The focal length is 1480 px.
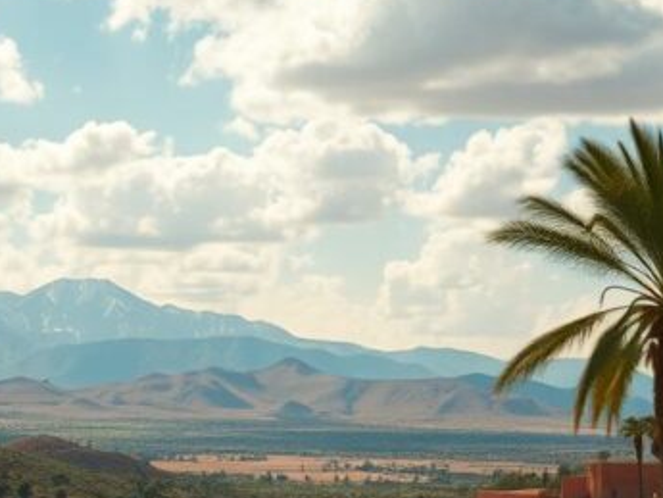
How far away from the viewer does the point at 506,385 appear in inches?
643

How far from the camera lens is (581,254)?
662 inches

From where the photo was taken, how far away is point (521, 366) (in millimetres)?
16887

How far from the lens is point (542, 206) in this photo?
17.0 metres

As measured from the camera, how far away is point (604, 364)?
16219mm
